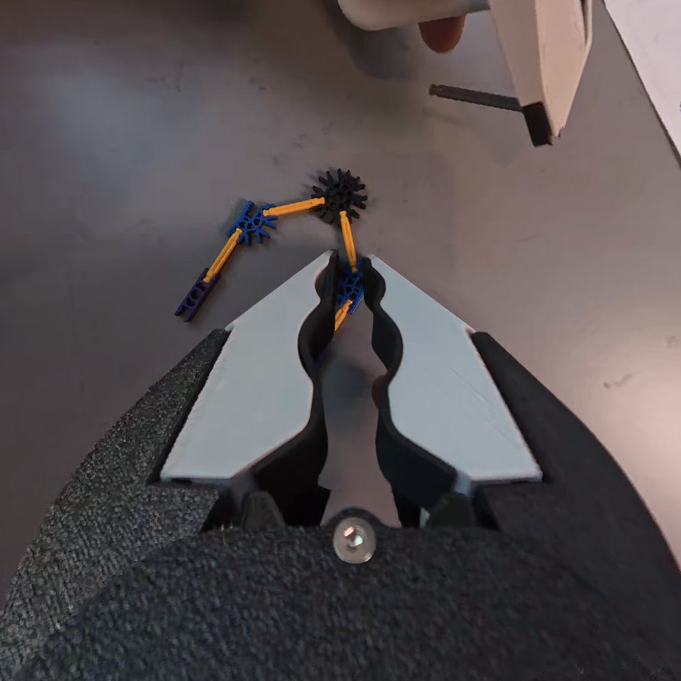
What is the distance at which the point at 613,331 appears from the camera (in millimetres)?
152

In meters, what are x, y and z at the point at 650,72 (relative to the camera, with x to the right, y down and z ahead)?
(0.132, -0.114, 0.142)

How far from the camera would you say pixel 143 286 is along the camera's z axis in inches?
6.14

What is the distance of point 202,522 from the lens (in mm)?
62

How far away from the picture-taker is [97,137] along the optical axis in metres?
0.15

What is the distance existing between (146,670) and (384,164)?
15.5cm

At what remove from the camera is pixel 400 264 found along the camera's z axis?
15.3 centimetres

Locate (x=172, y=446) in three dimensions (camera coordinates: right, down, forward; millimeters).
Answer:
(-30, 19, 72)

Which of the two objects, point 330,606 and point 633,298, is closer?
point 330,606

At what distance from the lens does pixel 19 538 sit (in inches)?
6.51

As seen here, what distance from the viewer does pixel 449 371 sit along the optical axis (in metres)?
0.09

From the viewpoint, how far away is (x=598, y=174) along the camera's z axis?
0.482 ft

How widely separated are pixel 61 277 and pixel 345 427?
5.17 inches

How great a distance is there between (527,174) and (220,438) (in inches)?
6.02

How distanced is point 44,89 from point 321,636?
0.21 metres

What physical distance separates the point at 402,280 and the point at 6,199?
0.543ft

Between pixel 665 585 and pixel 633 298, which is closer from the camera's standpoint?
pixel 665 585

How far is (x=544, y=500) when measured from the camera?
0.205ft

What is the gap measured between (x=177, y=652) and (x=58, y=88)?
7.83 inches

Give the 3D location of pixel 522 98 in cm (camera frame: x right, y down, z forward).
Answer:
(5.0, -6.7, 9.4)
